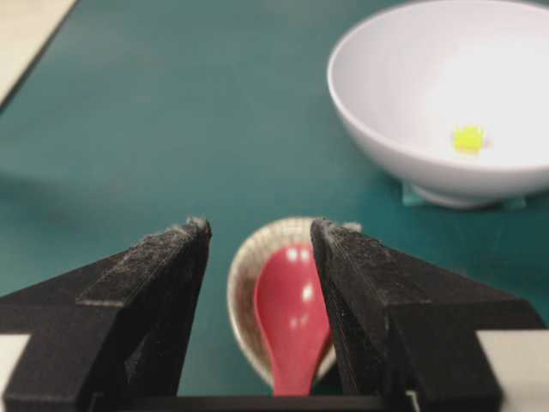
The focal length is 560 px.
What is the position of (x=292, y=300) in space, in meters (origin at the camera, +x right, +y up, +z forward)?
(0.009, -0.038, 0.246)

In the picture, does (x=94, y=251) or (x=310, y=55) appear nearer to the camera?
(x=94, y=251)

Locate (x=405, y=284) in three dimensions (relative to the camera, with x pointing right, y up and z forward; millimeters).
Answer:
(23, -12, 97)

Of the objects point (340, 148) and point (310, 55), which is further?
point (310, 55)

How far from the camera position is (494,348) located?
0.08 metres

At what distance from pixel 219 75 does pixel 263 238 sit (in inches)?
8.10

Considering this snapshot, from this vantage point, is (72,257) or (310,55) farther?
(310,55)

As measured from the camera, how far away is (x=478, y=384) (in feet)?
0.23

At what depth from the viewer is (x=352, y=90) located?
31.7cm

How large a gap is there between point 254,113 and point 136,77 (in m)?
0.11

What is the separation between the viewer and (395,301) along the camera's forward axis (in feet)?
0.29

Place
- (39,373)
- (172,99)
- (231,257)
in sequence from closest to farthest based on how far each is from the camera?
(39,373) < (231,257) < (172,99)

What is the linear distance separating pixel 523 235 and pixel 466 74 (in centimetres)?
11.5

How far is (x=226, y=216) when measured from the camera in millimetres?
322

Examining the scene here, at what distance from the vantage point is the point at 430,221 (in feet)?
1.01

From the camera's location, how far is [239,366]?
255 mm

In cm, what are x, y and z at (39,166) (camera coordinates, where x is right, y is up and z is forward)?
(-15.3, 3.1, 36.9)

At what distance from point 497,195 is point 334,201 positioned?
0.09m

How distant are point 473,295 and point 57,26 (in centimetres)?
51.2

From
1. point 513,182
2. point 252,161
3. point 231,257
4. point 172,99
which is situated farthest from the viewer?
point 172,99

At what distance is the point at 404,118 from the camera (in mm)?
342

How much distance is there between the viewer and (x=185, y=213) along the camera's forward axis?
0.33 meters

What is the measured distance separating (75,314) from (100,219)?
0.26 metres
